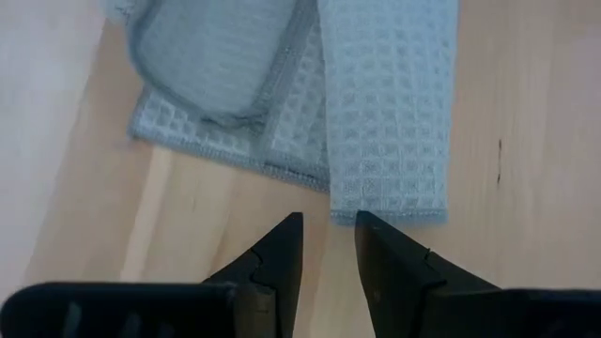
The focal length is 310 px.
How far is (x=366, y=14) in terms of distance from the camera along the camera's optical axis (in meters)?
0.129

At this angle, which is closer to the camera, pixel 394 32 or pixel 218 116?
pixel 394 32

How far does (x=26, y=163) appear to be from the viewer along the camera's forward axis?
0.528 ft

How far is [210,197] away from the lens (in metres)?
0.153

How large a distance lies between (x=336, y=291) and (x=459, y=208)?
0.071 meters

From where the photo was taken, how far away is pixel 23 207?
157 mm

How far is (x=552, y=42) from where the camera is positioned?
15.6 cm

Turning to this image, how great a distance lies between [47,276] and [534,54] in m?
0.272

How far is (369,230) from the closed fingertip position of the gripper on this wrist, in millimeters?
24

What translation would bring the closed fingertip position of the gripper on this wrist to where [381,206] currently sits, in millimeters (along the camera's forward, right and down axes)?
(13, 22, -5)

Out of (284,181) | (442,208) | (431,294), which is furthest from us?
(284,181)

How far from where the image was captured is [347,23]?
0.424 ft

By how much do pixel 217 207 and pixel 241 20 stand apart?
100mm

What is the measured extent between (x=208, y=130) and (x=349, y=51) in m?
0.081

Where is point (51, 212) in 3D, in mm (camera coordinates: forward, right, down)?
(156, -131, 21)

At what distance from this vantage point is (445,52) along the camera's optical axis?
0.438ft

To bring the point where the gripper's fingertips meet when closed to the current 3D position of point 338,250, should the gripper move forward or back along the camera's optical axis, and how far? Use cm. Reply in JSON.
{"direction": "forward", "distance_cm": 3.6}

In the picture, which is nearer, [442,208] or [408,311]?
[408,311]

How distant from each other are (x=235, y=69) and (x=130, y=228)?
0.098m

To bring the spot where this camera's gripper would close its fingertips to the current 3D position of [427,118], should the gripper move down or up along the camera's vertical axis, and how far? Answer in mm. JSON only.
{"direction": "up", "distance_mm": 41}

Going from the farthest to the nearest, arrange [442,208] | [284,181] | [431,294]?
1. [284,181]
2. [442,208]
3. [431,294]

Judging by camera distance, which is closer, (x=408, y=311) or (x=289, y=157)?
(x=408, y=311)

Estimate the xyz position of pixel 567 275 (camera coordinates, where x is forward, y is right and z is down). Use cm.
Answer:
(13.7, 12.1, 4.7)

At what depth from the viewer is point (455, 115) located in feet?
0.500

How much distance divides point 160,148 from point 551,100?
0.201m

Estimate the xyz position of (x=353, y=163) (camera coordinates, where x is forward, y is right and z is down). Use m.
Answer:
(0.124, 0.021, -0.004)

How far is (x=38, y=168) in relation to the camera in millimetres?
160
